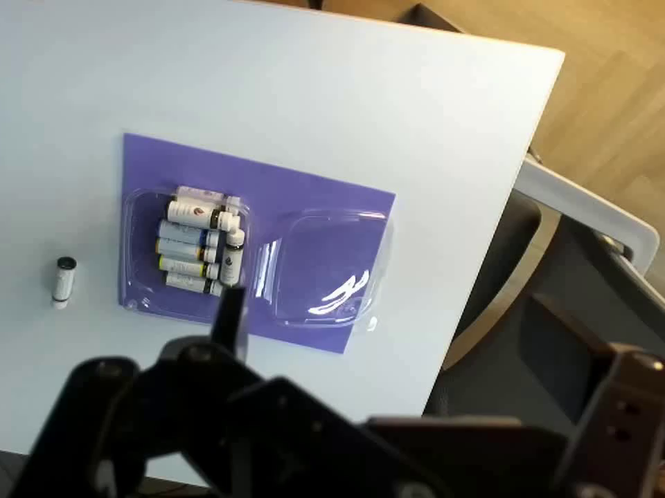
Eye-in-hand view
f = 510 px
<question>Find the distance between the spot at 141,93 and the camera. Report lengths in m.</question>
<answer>Approx. 0.547 meters</answer>
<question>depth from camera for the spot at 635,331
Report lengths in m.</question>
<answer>Approx. 0.788 meters</answer>
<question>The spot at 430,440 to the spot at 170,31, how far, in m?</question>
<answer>Approx. 0.530 meters</answer>
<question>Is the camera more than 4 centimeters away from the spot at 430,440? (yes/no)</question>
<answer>Yes</answer>
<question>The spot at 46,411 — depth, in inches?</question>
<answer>Approx. 32.2 inches</answer>
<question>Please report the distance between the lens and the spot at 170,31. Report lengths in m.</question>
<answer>Approx. 0.516 meters</answer>
